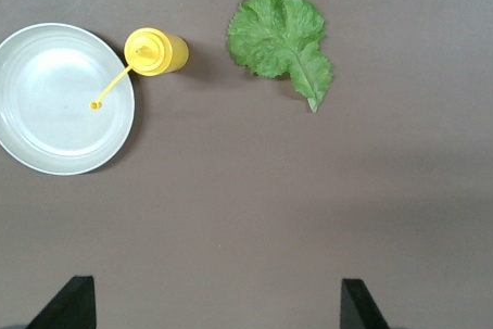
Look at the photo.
Identify whether the leaf at [276, 33] is left or right of the gripper in the image.
right

Please tell me the depth of the leaf at [276, 33] as seen from the camera. Measure in centimetres. Leave out the unit.
54

I want to point straight at the leaf at [276, 33]. In my camera view, up or down?
up

